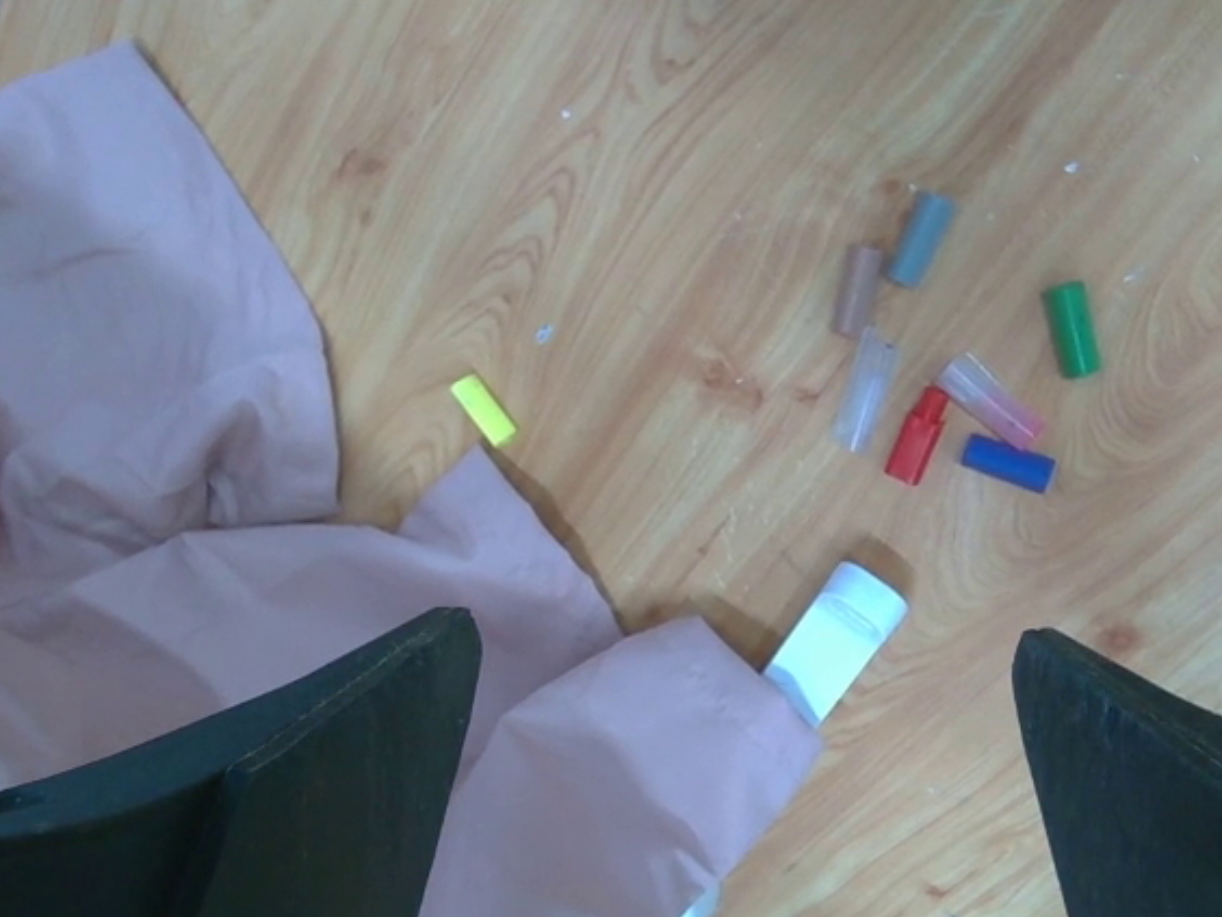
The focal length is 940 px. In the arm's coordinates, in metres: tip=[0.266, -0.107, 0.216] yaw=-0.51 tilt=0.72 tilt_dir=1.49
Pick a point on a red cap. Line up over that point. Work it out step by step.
Red cap: at (921, 425)
Spot straight below the gripper: (941, 451)
Error right in the picture ≈ -0.005 m
Error up in the picture ≈ 0.010 m
Picture right, in the arm's axes = (cos(yaw), sin(yaw)) = (cos(-0.51), sin(-0.51)) = (0.873, -0.488)
Picture up, in the arm's axes = (-sin(yaw), cos(yaw)) = (0.488, 0.873)
Move = error right × picture right + error up × picture up = -0.005 × (0.873, -0.488) + 0.010 × (0.488, 0.873) = (0.001, 0.011) m
New position = tip + move = (0.266, -0.107) + (0.001, 0.011) = (0.267, -0.096) m
Distance to move = √(0.001² + 0.011²) = 0.011 m
Lined up already (within 0.02 m)? 0.011 < 0.02, so yes
